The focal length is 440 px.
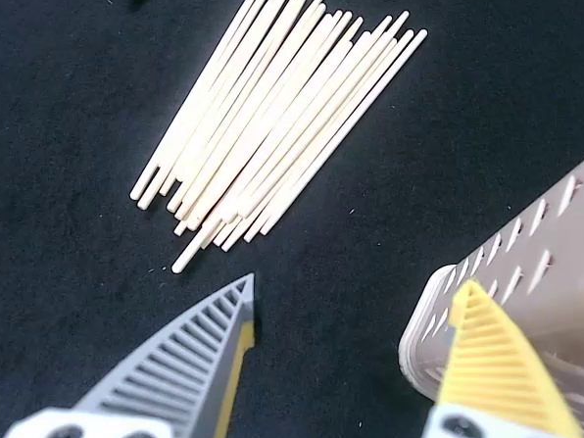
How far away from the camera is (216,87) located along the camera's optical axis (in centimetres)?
28.8

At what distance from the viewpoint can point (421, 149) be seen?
0.921 ft

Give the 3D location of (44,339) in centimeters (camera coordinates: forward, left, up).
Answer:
(24.9, 13.9, -6.7)

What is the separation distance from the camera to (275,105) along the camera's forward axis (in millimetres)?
285

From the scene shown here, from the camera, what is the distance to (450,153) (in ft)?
0.922

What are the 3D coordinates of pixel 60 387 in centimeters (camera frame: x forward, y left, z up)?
(24.2, 12.6, -9.1)

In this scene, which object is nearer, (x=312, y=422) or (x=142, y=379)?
(x=142, y=379)

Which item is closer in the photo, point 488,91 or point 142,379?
point 142,379

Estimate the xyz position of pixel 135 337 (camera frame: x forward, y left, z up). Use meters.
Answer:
(0.250, 0.087, -0.066)

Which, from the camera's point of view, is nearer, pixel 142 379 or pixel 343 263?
pixel 142 379

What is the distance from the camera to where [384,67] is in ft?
0.974

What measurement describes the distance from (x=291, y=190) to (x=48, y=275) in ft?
0.494

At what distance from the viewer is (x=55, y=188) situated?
27.5cm

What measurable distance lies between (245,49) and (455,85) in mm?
141

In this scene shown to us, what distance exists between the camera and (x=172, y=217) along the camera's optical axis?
0.272 meters

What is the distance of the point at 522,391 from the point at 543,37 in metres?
0.302

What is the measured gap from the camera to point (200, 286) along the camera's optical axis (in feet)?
0.831

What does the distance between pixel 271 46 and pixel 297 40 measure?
0.060 ft

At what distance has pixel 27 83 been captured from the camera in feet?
0.954

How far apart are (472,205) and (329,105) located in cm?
10.8

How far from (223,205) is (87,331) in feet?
0.342
